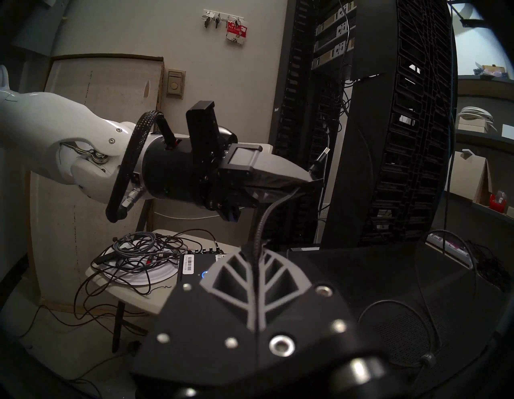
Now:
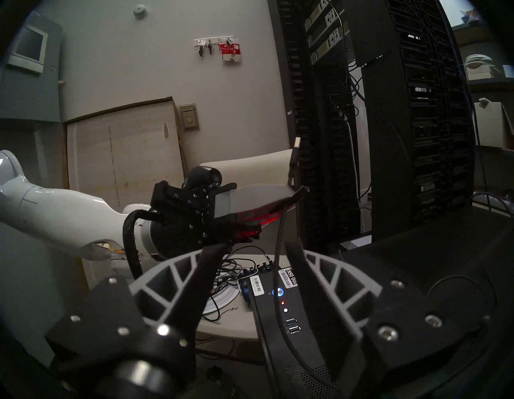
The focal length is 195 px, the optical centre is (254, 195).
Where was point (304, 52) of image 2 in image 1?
[307, 56]
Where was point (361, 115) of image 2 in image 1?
[342, 131]
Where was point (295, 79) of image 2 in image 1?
[291, 79]
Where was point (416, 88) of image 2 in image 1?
[401, 116]
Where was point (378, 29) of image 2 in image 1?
[382, 48]
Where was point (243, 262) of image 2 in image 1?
[190, 243]
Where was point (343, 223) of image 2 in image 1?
[299, 230]
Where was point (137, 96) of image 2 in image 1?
[129, 48]
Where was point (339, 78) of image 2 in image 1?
[333, 91]
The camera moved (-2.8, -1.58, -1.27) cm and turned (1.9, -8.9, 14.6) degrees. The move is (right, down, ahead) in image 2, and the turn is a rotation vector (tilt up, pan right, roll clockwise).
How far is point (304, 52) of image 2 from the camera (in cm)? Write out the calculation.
Same point in image 1: (307, 56)
Lens distortion: too large to triangulate
Depth by eye ≈ 92.8 cm
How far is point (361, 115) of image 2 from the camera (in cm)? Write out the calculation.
Same point in image 1: (342, 131)
Lens distortion: too large to triangulate
Depth by eye ≈ 111.8 cm
